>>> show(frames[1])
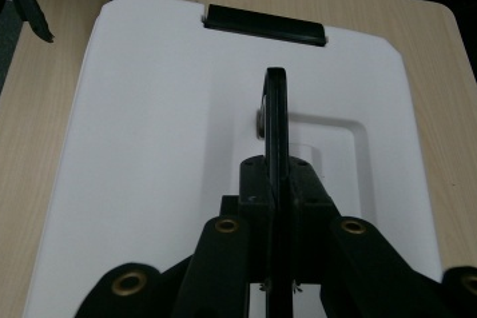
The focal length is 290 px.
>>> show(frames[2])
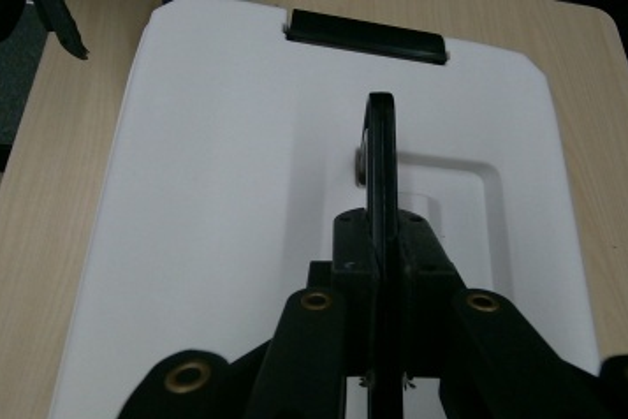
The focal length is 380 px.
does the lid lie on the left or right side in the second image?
Left
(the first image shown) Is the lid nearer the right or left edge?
Left
